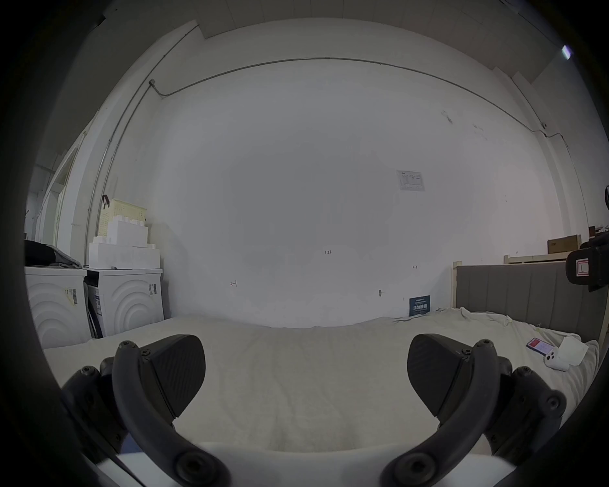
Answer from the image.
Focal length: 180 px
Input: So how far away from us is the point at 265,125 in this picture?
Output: 1301 mm
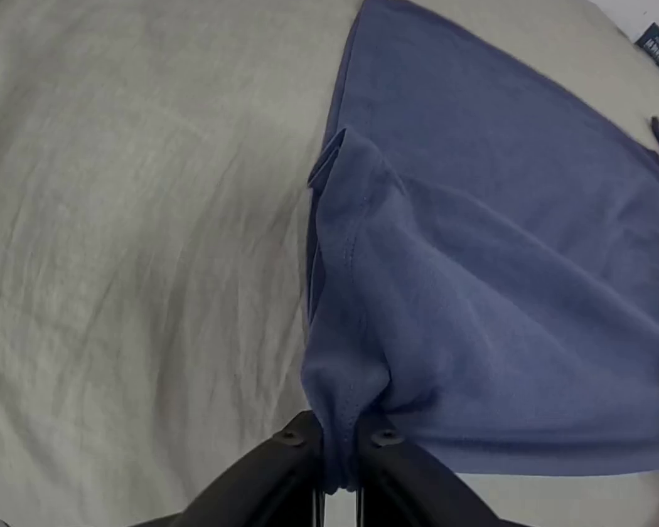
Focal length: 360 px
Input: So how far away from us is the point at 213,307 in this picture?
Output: 135 mm
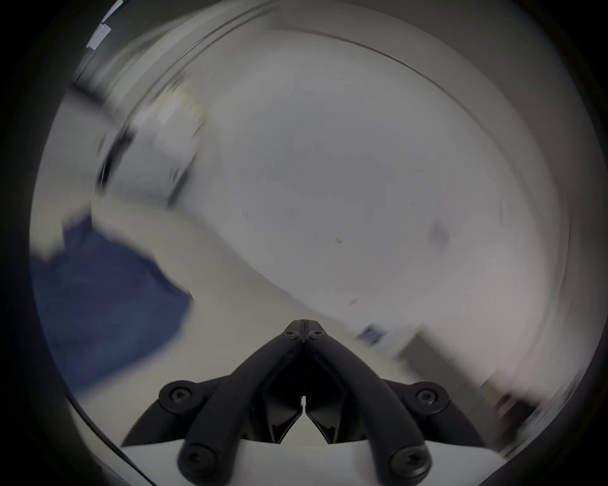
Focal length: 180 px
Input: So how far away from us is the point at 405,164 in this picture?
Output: 1151 mm
